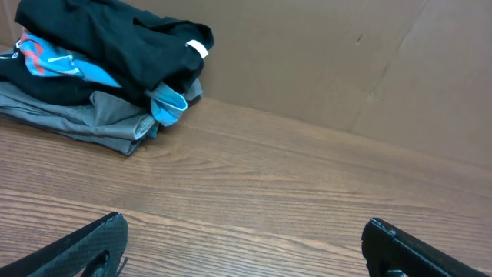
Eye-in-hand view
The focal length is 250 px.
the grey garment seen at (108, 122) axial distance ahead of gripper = 245 mm
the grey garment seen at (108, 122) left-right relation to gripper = Left
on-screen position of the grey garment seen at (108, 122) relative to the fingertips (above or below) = Above
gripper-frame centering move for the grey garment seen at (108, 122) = 189 mm to the left / 58 mm down
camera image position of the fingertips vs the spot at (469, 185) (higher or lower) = Lower
